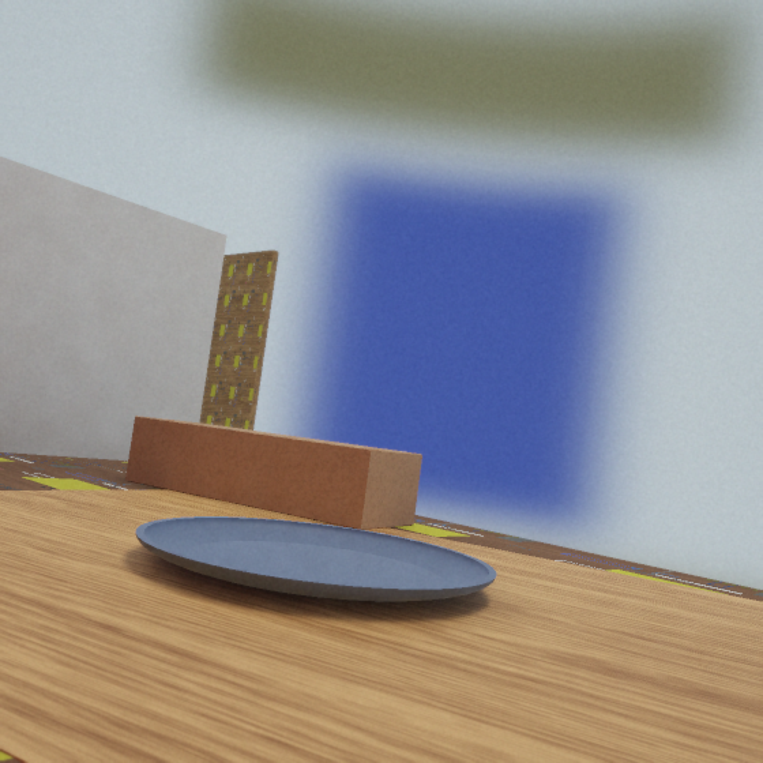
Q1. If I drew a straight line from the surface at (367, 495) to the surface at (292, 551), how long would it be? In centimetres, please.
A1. 15.3 cm

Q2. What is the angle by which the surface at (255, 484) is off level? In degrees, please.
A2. 90 deg

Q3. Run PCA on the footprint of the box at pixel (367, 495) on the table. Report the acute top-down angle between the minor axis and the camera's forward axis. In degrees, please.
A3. 30 deg

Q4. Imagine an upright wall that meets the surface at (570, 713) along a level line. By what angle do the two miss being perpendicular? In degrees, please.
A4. 0 deg

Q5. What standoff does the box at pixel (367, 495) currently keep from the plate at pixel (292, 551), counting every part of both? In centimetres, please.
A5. 9.4 cm

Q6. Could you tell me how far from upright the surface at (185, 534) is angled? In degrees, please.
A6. 70 deg

